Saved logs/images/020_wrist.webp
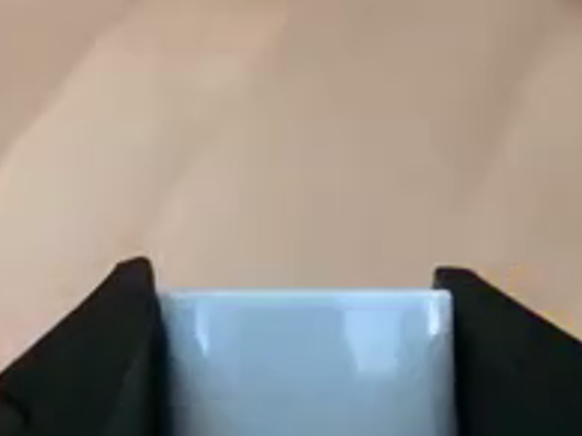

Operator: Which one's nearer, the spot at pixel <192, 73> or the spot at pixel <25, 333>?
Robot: spot at pixel <25, 333>
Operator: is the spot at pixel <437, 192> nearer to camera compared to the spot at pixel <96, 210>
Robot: No.
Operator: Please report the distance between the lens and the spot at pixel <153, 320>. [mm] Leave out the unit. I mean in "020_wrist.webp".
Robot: 90
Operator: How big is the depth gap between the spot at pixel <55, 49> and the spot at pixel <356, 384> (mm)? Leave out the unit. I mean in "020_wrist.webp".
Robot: 216
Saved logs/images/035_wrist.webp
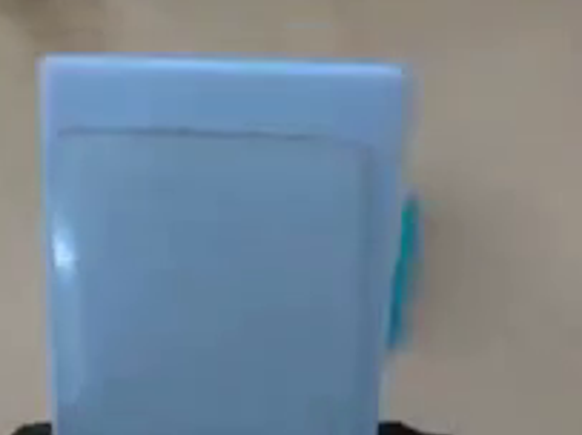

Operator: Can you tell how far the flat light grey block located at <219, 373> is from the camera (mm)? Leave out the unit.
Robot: 89
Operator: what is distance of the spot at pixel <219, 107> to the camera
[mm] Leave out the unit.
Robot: 86
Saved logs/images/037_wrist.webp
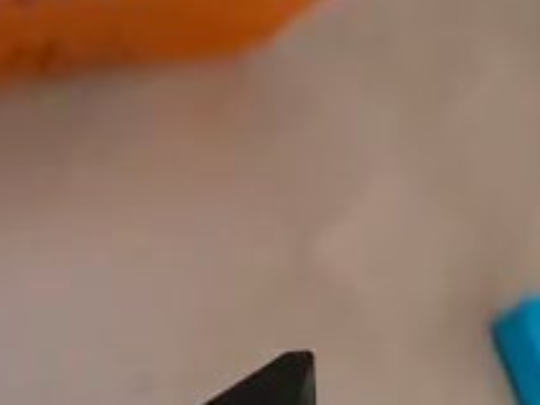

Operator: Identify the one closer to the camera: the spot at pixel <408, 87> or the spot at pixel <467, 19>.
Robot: spot at pixel <408, 87>
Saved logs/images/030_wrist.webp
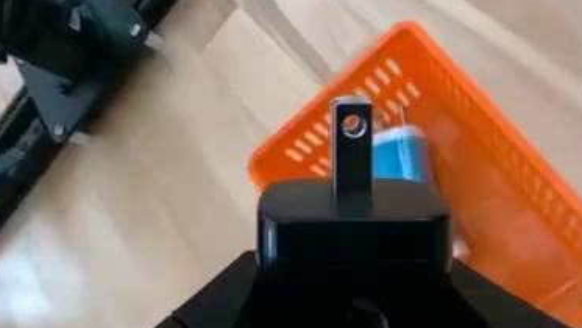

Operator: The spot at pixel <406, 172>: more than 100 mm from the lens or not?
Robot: Yes.
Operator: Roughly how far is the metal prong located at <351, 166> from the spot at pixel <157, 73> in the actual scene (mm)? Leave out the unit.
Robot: 342
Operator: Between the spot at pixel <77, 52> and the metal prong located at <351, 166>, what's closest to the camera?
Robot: metal prong located at <351, 166>
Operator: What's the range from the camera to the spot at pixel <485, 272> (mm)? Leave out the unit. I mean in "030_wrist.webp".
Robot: 250
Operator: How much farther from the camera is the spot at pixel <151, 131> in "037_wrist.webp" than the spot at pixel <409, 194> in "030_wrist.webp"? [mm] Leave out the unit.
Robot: 106
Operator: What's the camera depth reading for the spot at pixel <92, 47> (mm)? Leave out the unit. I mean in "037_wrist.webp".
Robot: 184
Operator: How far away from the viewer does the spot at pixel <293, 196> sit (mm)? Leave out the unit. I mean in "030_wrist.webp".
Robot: 92
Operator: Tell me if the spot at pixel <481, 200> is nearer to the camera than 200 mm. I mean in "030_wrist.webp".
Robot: No.
